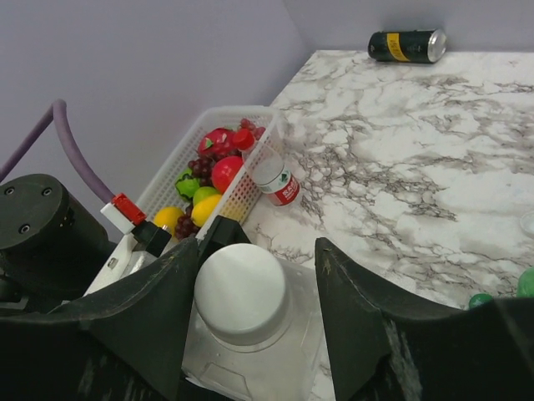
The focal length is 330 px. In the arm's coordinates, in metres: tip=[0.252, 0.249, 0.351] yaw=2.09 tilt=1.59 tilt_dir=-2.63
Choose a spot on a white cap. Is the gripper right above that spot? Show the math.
White cap: at (242, 296)
Where the gripper would land: (288, 275)
Offset right in the image: about -0.002 m
Offset up in the image: about -0.026 m
Image right, in the arm's axes = (cos(yaw), sin(yaw)) = (cos(2.09), sin(2.09)) = (-0.496, 0.868)
Image up, in the arm's axes = (-sin(yaw), cos(yaw)) = (-0.868, -0.496)
Move = offset right * image right + offset up * image up = -0.002 * (-0.496, 0.868) + (-0.026) * (-0.868, -0.496) = (0.024, 0.011) m
Target = tip + move = (0.252, 0.249) + (0.024, 0.011) = (0.276, 0.260) m
Distance to move = sqrt(0.024^2 + 0.011^2) = 0.026 m
Lined up (within 0.02 m)? 0.026 >= 0.02, so no
